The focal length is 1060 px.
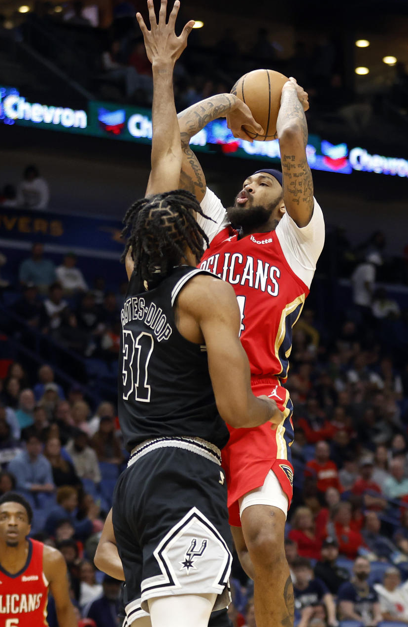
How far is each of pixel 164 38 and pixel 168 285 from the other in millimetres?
1288

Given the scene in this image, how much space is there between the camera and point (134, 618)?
11.8 ft

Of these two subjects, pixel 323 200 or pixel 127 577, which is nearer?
pixel 127 577

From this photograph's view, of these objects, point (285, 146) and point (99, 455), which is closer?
point (285, 146)

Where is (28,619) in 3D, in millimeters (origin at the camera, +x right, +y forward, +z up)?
(-1054, 6384, -1837)

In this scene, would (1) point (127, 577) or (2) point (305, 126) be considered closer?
(1) point (127, 577)

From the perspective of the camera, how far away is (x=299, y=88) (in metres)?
5.04

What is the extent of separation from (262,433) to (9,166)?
1472 cm

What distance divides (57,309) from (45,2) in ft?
19.8

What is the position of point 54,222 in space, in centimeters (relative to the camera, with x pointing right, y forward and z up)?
(-248, 1762, 151)

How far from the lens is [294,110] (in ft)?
15.8

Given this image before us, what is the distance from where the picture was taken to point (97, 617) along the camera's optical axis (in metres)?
9.00

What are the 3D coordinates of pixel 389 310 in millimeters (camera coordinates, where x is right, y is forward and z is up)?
(3383, 19425, 50)

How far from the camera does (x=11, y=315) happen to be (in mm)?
14499

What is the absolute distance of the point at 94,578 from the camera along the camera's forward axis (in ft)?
31.6

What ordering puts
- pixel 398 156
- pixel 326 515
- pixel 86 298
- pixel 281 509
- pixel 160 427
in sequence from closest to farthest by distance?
pixel 160 427
pixel 281 509
pixel 326 515
pixel 86 298
pixel 398 156

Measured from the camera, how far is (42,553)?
662 centimetres

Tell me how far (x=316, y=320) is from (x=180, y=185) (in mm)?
13810

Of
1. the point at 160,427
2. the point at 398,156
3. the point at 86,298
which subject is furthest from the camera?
the point at 398,156

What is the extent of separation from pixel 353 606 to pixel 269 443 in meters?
6.54

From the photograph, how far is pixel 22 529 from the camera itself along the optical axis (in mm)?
6500

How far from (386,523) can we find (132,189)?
9.04 metres

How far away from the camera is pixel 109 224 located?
18.4 m
